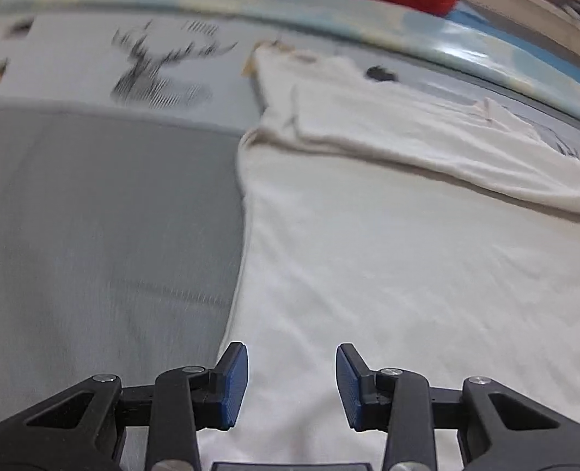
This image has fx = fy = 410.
### Is pixel [233, 197] nearer the camera than pixel [476, 355], or is it the reverse?
[A] pixel [233, 197] [B] pixel [476, 355]
B

### What's the depth of the grey bedspread @ [32, 217] in this frame?
[A] 17 cm [B] 29 cm
B

### Let me know the depth of pixel [182, 175].
[A] 36 cm [B] 70 cm
A

### Is it pixel [179, 95] or pixel [571, 143] that's closer to the camera?
[A] pixel [571, 143] [B] pixel [179, 95]
B

### Give me the depth of pixel [398, 172].
[A] 22 cm [B] 42 cm [C] 11 cm
B

### Estimate how far from the lens pixel [469, 30] is.
[A] 326 cm [B] 131 cm [C] 207 cm [D] 83 cm
D

